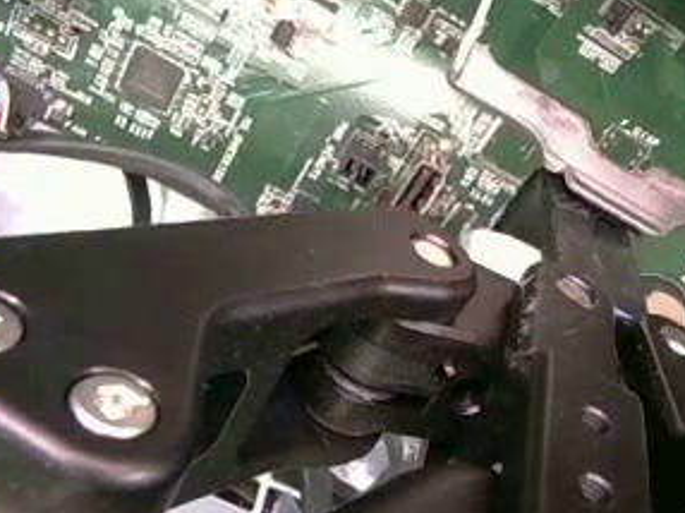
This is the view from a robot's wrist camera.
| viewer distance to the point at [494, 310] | 12.4 centimeters |
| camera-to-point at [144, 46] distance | 20.5 centimeters |
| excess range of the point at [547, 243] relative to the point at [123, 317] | 6.1 centimeters |
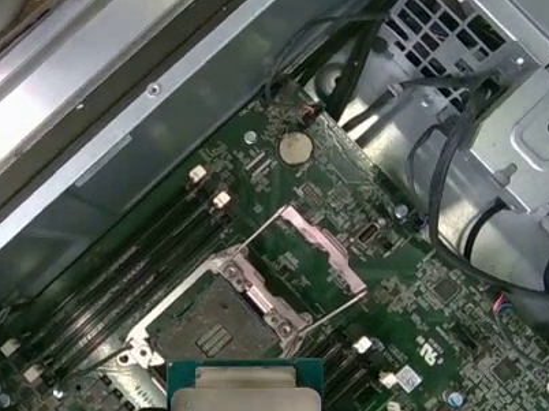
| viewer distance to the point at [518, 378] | 33.2 centimeters |
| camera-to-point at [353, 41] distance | 35.7 centimeters |
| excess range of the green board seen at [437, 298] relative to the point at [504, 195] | 6.8 centimeters |
